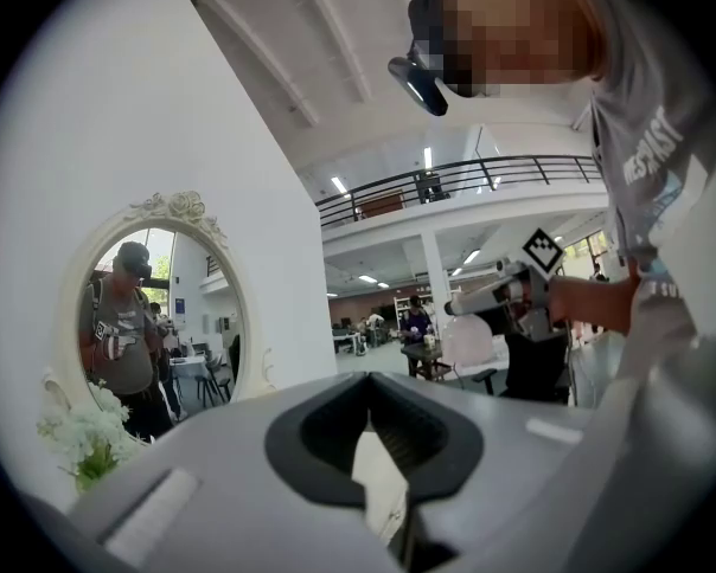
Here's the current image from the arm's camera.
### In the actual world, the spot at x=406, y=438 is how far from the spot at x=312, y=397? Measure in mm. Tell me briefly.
Around 50mm.

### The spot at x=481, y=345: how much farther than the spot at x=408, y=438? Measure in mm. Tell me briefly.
Roughly 147mm.

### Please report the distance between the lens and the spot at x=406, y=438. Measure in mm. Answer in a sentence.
The camera is 70mm from the spot at x=406, y=438.

